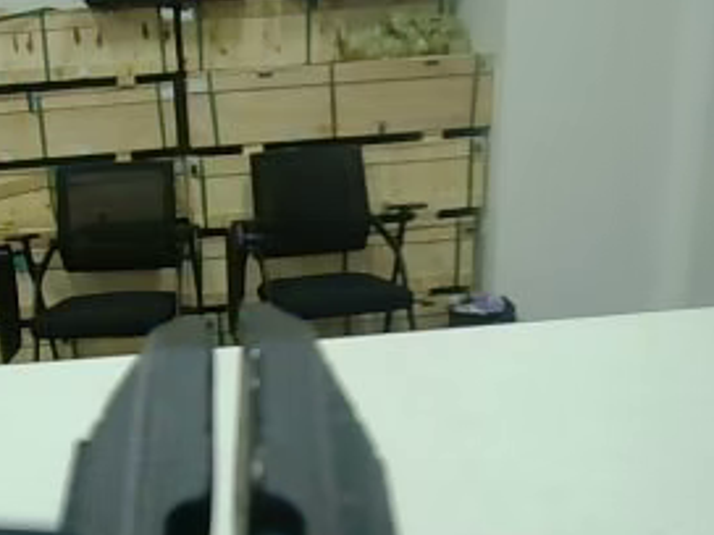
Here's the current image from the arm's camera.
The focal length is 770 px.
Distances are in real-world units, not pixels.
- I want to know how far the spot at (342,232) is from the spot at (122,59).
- 0.94 m
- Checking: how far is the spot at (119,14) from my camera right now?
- 2.60 m
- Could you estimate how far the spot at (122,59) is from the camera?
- 2.61 m
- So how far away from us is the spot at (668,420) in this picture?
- 0.50 m
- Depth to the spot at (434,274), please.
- 2.74 m
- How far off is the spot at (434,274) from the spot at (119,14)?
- 1.34 m
